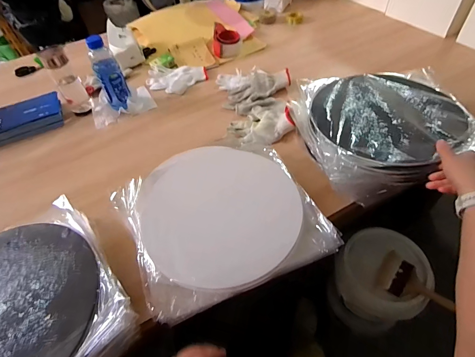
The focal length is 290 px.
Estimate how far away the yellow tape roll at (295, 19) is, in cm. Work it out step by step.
Opposite edges: (285, 18), (303, 18)
Real size ≈ 7.1 cm
Size in pixels = 303 - 285 = 18 px
Depth = focal length · real size / size in pixels = 290 · 7.1 / 18 = 114.4 cm
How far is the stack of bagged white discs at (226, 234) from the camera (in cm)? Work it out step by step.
Opposite edges: (149, 312), (336, 228)
Real size ≈ 41.1 cm
Size in pixels = √((336 - 149)² + (312 - 228)²) = 205 px
Depth = focal length · real size / size in pixels = 290 · 41.1 / 205 = 58.1 cm
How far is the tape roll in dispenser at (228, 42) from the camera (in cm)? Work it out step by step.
Opposite edges: (221, 23), (221, 58)
Real size ≈ 12.5 cm
Size in pixels = 58 - 23 = 35 px
Depth = focal length · real size / size in pixels = 290 · 12.5 / 35 = 103.6 cm
